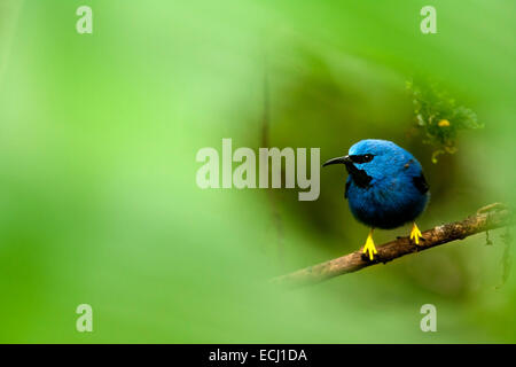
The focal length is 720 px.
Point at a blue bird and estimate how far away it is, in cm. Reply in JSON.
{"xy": [383, 187], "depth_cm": 45.8}
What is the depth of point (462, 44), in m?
0.205
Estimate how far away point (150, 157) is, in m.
0.200
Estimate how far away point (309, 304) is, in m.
0.215
